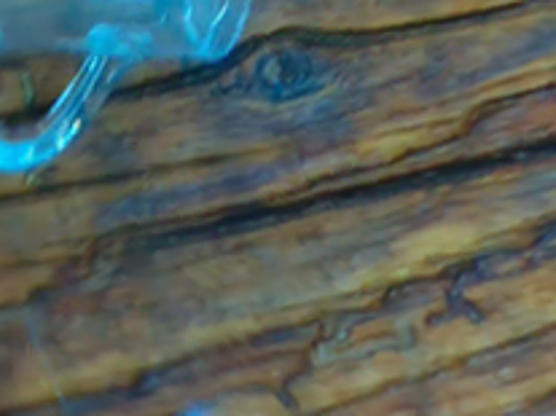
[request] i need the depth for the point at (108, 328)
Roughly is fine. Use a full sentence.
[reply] Relative to the camera, the point at (108, 328) sits at a depth of 17 inches.
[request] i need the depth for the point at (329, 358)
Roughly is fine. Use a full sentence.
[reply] Relative to the camera, the point at (329, 358) sits at a depth of 18 inches.
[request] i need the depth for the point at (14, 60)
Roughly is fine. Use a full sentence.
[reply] Relative to the camera, the point at (14, 60) sits at a depth of 16 inches.
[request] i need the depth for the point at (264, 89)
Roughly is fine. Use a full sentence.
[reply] Relative to the camera, the point at (264, 89) sits at a depth of 17 inches.
